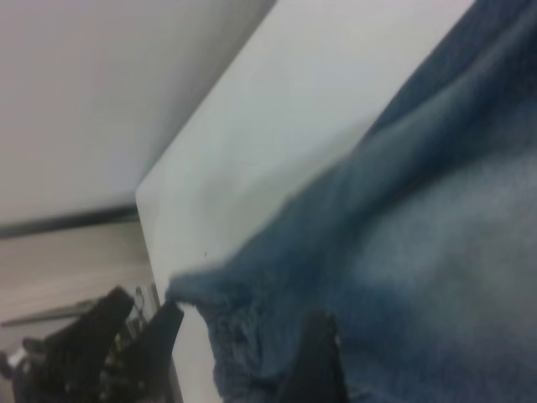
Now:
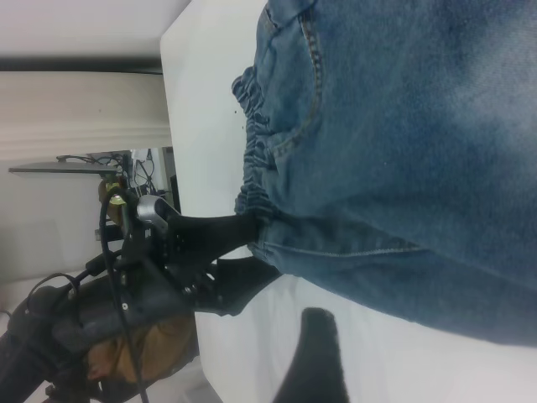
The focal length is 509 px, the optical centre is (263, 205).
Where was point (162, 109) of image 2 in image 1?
[143, 252]
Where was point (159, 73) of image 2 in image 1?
[137, 219]
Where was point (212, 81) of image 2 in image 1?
[184, 228]
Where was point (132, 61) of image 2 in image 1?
[112, 212]
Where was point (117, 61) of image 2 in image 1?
[98, 215]
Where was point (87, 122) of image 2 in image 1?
[73, 276]
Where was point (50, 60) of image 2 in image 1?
[35, 224]
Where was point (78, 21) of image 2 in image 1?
[57, 190]
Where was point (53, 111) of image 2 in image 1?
[40, 271]
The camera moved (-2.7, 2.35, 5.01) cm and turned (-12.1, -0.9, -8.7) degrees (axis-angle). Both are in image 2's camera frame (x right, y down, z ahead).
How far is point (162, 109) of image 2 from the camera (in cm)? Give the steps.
Match in image 1: (143, 252)
Lens distortion: small
Without the rotation = (143, 252) rotated by (12.1, 0.9, 8.7) degrees = (153, 126)
Parallax in y = 126 - 109 = 17 px
Pixels from centre = 126 - 205 = -79 px
Depth = (focal length * move down - pixels from centre * move ahead) / parallax = (509 * 2.35 - (-79) * 5.01) / 17 = (1196.15 - (-395.79)) / 17 = 1591.94 / 17 = 93.6 cm
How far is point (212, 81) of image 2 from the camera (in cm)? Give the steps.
Match in image 1: (184, 228)
Lens distortion: small
Without the rotation = (184, 228) rotated by (12.1, 0.9, 8.7) degrees = (197, 108)
Parallax in y = 108 - 81 = 27 px
Pixels from centre = 108 - 205 = -97 px
Depth = (focal length * move down - pixels from centre * move ahead) / parallax = (509 * 2.35 - (-97) * 5.01) / 27 = (1196.15 - (-485.97)) / 27 = 1682.12 / 27 = 62.3 cm
